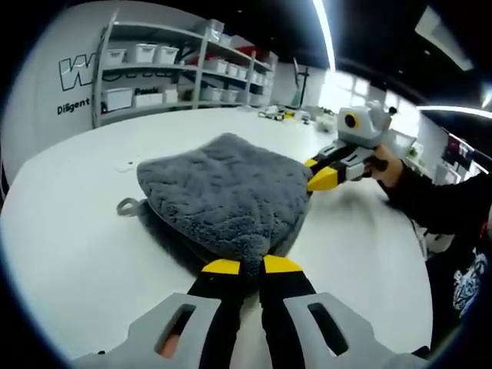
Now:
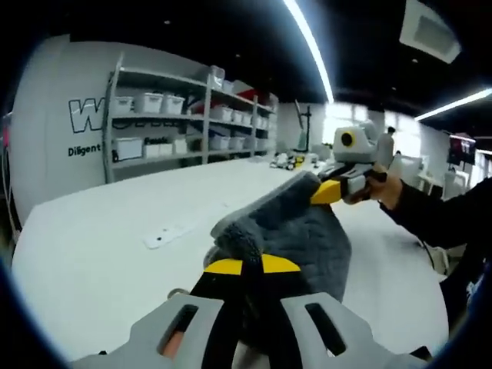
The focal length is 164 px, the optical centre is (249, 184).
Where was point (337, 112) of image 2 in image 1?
[337, 81]
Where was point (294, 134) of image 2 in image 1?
[288, 92]
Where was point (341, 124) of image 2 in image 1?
[341, 94]
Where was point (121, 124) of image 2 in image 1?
[111, 76]
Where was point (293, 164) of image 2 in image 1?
[282, 115]
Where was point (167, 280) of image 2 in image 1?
[127, 196]
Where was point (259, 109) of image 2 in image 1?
[256, 65]
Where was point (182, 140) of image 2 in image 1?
[173, 90]
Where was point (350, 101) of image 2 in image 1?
[352, 73]
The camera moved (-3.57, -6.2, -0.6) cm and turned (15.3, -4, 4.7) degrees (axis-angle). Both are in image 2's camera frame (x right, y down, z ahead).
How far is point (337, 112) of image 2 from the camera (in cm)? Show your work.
Match in image 1: (337, 81)
Lens distortion: too large to triangulate
Estimated depth ~ 487.1 cm
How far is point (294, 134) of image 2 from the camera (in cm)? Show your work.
Match in image 1: (288, 92)
Lens distortion: too large to triangulate
Estimated depth ~ 556.4 cm
